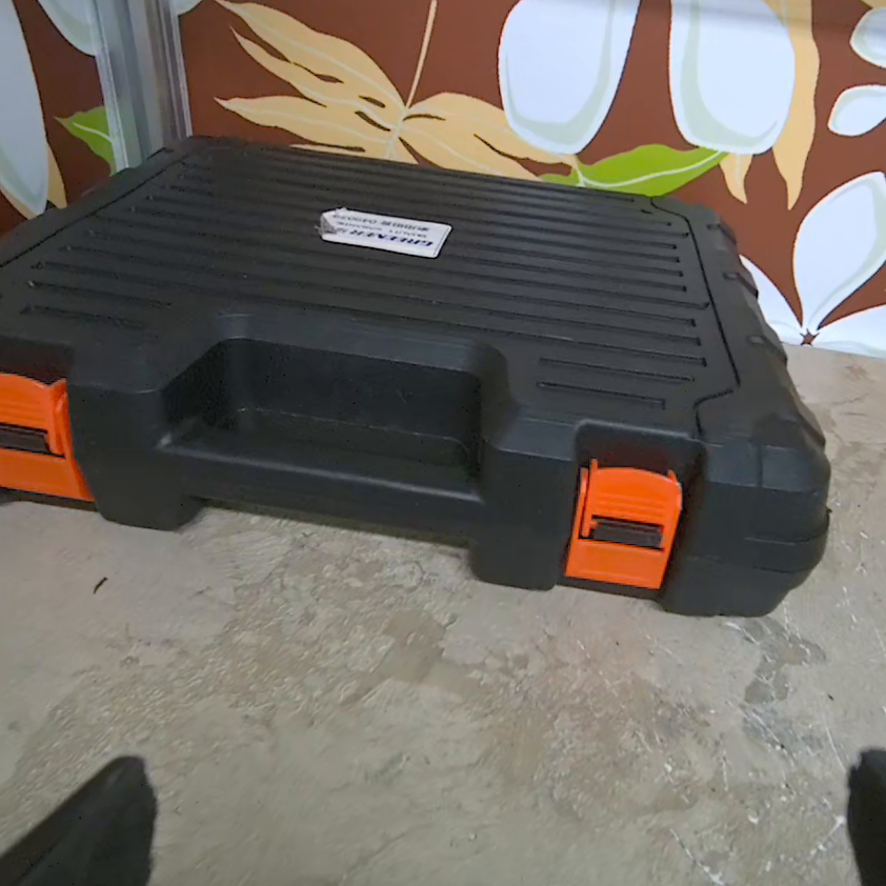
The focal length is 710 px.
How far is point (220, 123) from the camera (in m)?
0.495
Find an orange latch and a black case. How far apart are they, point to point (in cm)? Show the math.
Orange latch: at (14, 407), depth: about 25.1 cm
Black case: at (295, 371), depth: about 28.0 cm
Offset in the image plane: about 9.2 cm
Depth offset = 28.0 - 25.1 = 2.9 cm
Straight-line distance = sqrt(offset in the image plane^2 + depth offset^2) = sqrt(9.2^2 + 2.9^2) = 9.6 cm
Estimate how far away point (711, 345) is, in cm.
29.5
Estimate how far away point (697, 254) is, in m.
0.381
